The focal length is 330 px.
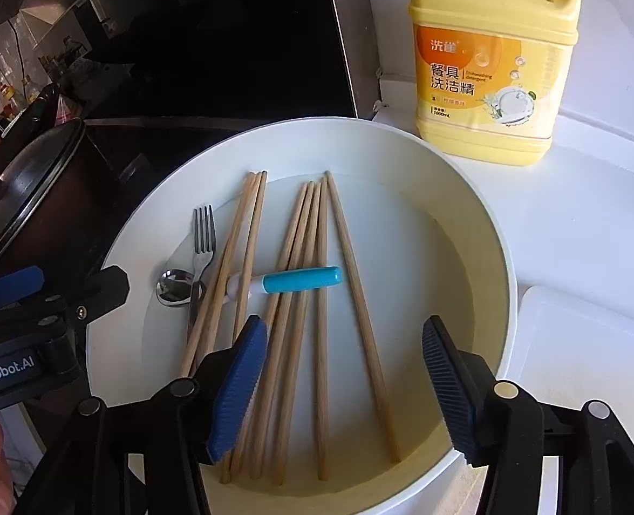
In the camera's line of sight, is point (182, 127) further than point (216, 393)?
Yes

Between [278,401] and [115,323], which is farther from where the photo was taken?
[115,323]

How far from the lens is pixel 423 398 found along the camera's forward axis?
0.180 metres

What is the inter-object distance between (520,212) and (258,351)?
25.6 centimetres

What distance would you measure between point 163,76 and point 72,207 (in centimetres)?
30.1

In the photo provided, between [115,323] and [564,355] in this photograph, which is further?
[115,323]

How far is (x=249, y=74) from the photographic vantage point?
1.123 feet

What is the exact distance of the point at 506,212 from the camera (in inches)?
10.11

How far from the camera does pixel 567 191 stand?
0.251 meters

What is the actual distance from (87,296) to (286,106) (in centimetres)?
32.2

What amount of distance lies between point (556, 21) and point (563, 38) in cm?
1.4

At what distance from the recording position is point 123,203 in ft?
0.950

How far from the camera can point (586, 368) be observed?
163 millimetres

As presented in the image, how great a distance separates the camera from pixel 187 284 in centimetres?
26.2

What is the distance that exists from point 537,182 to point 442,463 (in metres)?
0.273

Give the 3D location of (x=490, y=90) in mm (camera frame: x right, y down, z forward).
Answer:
(139, -136, 220)

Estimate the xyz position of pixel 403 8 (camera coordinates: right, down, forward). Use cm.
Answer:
(8.5, -25.8, 26.6)

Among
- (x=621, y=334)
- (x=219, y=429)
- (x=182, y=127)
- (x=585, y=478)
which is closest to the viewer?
(x=585, y=478)

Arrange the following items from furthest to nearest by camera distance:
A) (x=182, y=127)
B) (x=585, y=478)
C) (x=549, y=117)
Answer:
(x=182, y=127) > (x=549, y=117) > (x=585, y=478)

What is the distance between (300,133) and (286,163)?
3.4cm

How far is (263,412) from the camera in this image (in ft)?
0.644

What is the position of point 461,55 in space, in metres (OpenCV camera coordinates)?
(0.109, -0.157, 0.207)

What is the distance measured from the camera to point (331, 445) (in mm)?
179
